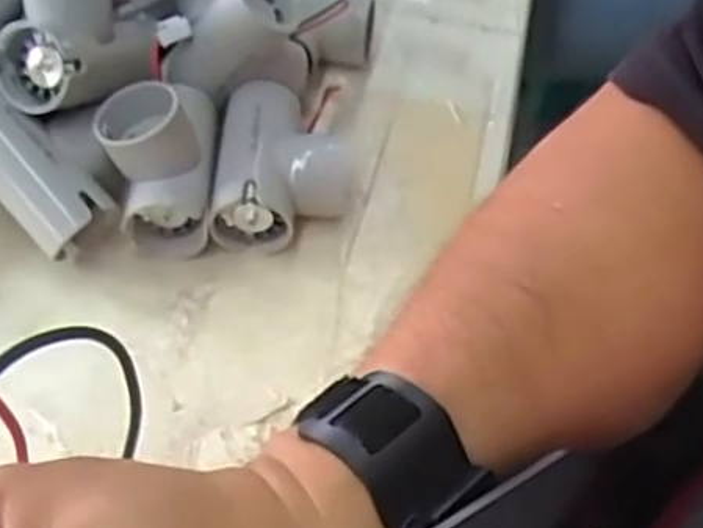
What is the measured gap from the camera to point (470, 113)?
45.7 cm

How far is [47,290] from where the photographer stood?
369 mm

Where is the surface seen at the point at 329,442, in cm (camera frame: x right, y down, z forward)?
(-0.6, 5.1, 26.3)

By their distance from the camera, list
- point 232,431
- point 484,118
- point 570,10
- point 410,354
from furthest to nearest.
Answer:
point 570,10, point 484,118, point 232,431, point 410,354

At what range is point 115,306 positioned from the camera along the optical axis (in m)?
0.37

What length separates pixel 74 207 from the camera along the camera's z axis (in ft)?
1.17

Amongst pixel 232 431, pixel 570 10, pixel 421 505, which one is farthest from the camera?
pixel 570 10

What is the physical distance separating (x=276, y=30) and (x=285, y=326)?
0.420 ft

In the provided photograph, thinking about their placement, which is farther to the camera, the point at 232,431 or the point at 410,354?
the point at 232,431

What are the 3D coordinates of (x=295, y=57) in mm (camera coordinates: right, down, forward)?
(-25, -93, 413)

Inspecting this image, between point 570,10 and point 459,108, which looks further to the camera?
point 570,10

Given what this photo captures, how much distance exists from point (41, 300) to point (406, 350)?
16.3 centimetres

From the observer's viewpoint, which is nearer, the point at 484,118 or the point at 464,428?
the point at 464,428

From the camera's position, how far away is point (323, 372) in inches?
13.87

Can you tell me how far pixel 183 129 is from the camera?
1.218 ft

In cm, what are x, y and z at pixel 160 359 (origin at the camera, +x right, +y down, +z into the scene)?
(-7.4, 3.7, 35.2)

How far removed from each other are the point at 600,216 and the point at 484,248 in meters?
0.04

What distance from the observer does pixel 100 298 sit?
36.9 cm

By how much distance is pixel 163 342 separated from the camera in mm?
357

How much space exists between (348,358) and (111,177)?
12.6 cm

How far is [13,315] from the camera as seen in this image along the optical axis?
1.195 feet

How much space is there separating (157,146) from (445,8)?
0.702ft

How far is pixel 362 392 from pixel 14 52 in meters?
0.20
